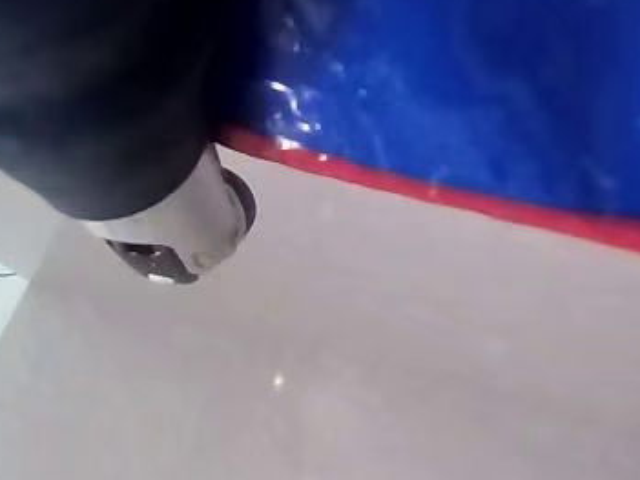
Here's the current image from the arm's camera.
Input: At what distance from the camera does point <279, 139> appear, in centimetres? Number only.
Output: 7.4
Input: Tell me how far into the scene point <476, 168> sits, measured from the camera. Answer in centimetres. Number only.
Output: 6.9
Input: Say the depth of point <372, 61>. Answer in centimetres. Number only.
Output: 6.0
